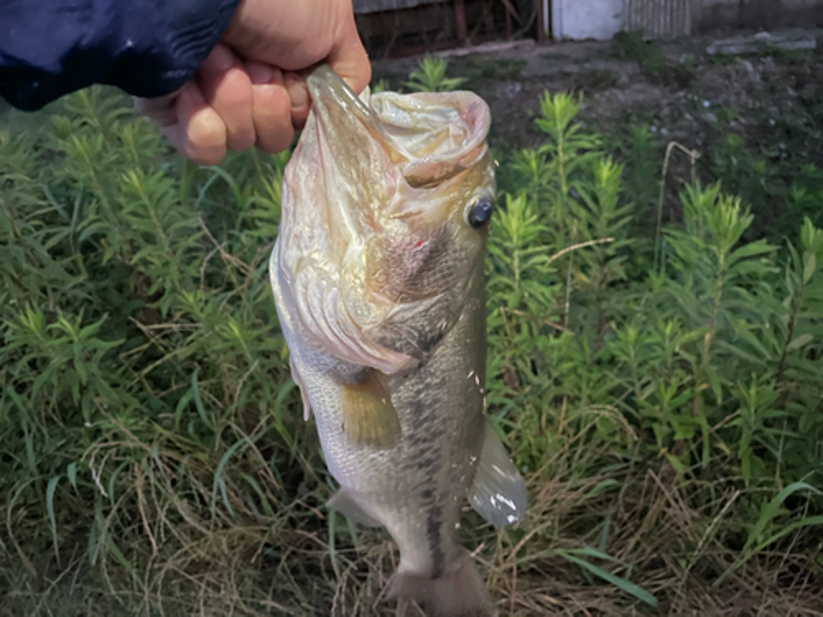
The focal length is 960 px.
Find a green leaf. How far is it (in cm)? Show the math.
Location: (611, 578)
Edges: (557, 550), (655, 603)
Size in the image = √((655 - 557)² + (603 - 550)²) = 111 px
Physical size ≈ 14.0 cm
Depth = focal length × physical size / size in the image = 960 × 14.0 / 111 = 121.1 cm
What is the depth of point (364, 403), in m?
0.863
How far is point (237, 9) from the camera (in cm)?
74.5
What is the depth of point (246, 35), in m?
0.769
